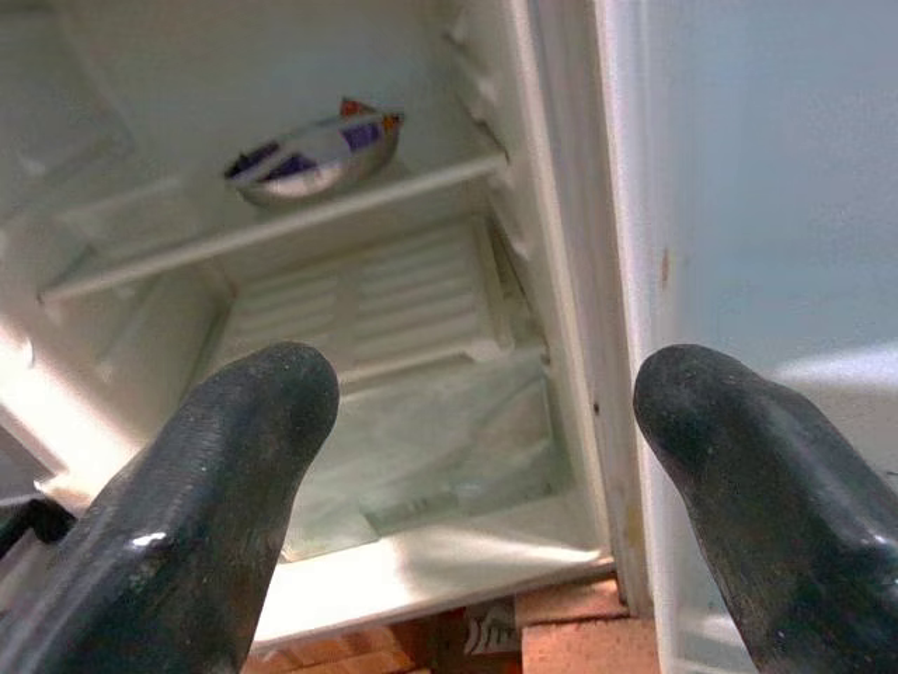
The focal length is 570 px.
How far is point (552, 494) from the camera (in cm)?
64.9
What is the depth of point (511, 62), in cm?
28.7
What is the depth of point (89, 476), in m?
0.460
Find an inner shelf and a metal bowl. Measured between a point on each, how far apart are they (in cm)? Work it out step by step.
Inner shelf: pixel (268, 232), depth ≈ 45.4 cm
Metal bowl: pixel (316, 153), depth ≈ 46.4 cm
Gap in the image plane ≈ 7.5 cm
Depth gap = 46.4 − 45.4 = 1.0 cm
Distance = √(gap in the image plane² + depth gap²) = √(7.5² + 1.0²) = 7.6 cm
